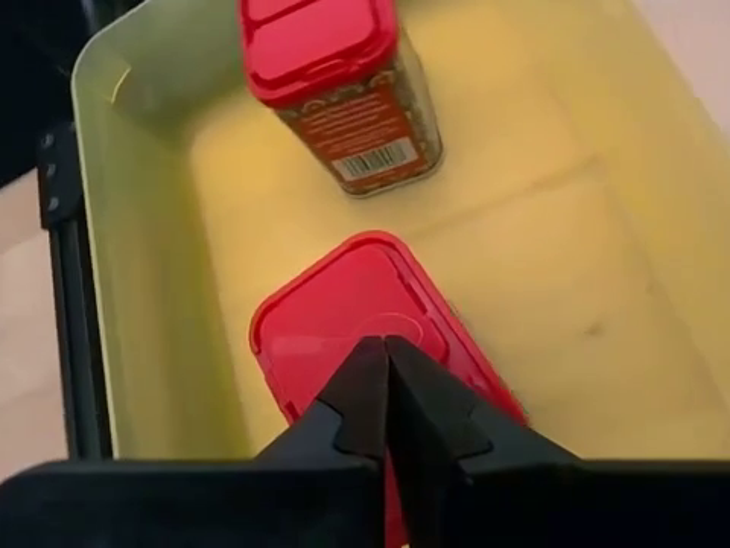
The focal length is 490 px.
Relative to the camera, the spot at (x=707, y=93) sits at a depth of 18 cm.
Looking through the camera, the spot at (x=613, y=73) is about 19 cm away.
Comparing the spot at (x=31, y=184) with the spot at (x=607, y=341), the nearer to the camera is the spot at (x=607, y=341).
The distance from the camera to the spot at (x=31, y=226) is 27 cm.
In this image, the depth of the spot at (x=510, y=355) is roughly 18 cm.
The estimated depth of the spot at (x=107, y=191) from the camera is 19 cm.
